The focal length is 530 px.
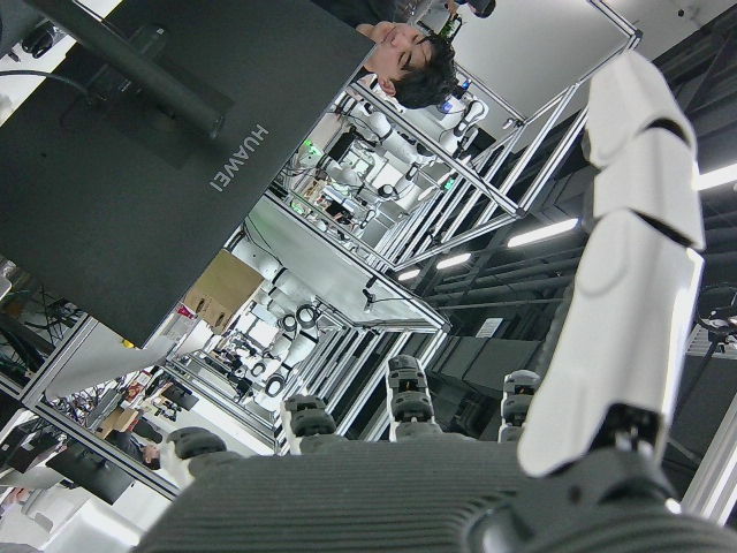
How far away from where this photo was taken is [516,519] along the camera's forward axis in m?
0.085

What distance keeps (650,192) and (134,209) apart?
67.8 centimetres

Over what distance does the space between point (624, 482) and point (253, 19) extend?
80.1cm

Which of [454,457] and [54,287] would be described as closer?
[454,457]

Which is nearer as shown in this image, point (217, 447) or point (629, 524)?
point (629, 524)

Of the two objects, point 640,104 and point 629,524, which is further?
point 640,104

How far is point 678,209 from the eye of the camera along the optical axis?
0.088 meters

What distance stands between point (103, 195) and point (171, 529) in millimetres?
673

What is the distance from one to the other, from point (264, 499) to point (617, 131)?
0.306ft

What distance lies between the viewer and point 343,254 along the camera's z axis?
2247mm

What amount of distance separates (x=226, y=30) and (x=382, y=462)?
2.515 ft

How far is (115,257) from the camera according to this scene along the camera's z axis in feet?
2.151

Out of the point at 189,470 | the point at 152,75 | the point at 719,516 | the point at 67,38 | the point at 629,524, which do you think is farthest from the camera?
the point at 67,38

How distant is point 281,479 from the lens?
9.5 centimetres

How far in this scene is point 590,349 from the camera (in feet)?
0.282

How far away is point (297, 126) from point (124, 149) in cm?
22.3

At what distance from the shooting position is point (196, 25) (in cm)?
73.3

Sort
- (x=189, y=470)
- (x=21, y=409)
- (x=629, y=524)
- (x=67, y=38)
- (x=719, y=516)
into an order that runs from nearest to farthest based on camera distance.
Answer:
(x=629, y=524) → (x=189, y=470) → (x=719, y=516) → (x=67, y=38) → (x=21, y=409)

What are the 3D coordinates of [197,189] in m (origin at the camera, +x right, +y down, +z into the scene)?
(-0.221, -0.116, 0.683)

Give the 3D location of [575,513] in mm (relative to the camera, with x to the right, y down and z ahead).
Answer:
(30, 34, 78)

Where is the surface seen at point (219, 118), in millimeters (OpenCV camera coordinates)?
(-180, -194, 638)

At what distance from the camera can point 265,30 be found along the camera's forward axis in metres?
0.743

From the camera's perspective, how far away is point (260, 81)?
72.3cm
